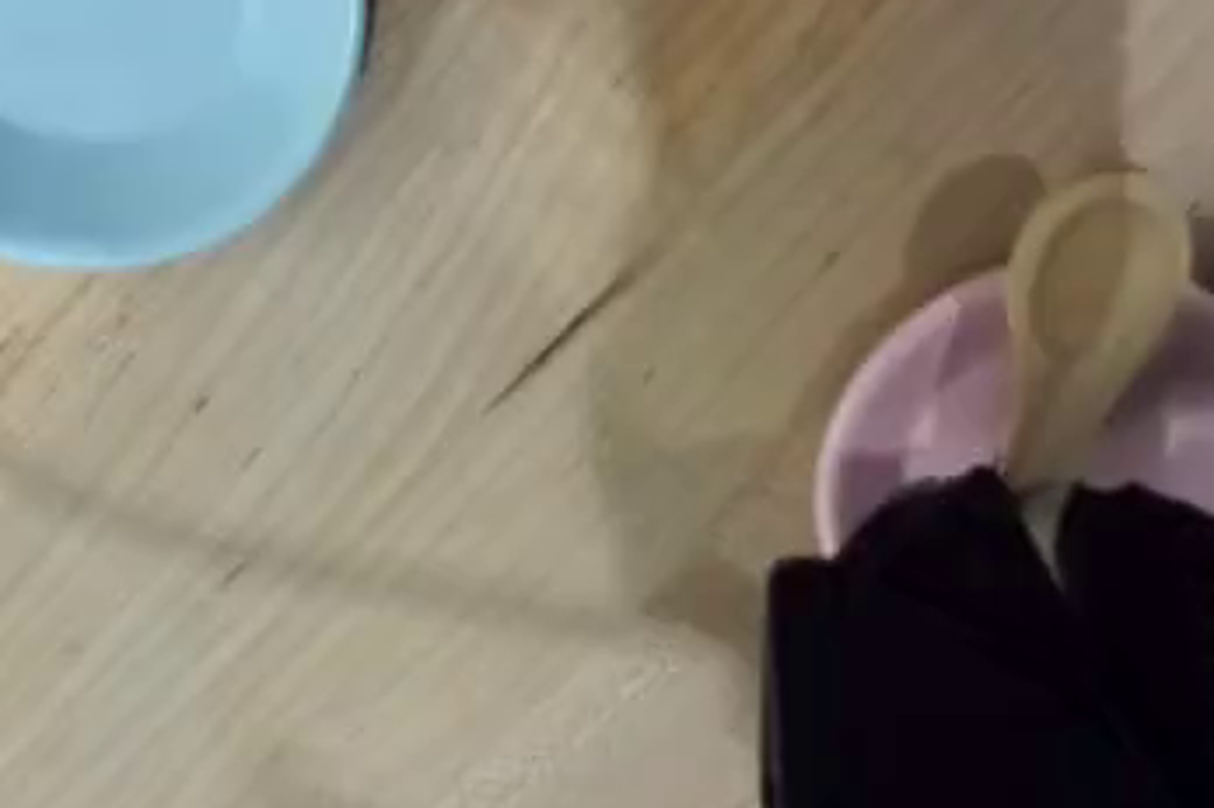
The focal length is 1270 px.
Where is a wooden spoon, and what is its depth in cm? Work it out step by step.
Location: (1089, 302)
Edge pixels: (1012, 416), (1152, 182)
Apparent size = sqrt((1152 - 1012)^2 + (416 - 182)^2) = 273 px
Actual size: about 4.3 cm
Depth = focal length * actual size / apparent size = 1270 * 4.3 / 273 = 20.0 cm
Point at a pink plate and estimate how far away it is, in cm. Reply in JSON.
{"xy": [897, 407], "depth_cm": 20.7}
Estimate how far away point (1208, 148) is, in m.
0.204
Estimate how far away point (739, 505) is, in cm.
21.9
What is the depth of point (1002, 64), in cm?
19.4
